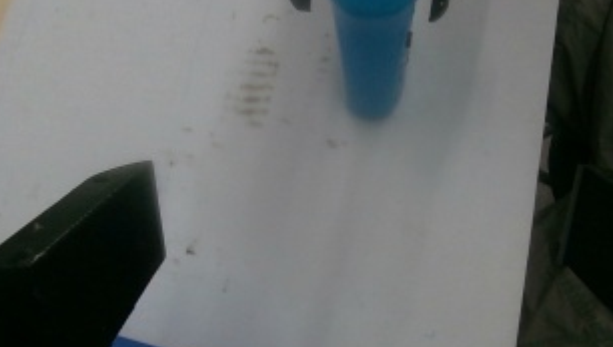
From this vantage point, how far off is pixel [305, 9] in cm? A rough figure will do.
Maybe 28 centimetres.
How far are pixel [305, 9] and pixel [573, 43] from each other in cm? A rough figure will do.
I'd say 36 centimetres.
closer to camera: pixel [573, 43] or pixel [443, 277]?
Pixel [443, 277] is in front.
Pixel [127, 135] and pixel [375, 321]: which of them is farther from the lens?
Pixel [127, 135], by depth.
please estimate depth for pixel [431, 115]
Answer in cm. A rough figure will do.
I'd estimate 35 centimetres.
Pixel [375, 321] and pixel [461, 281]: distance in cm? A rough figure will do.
approx 7 centimetres
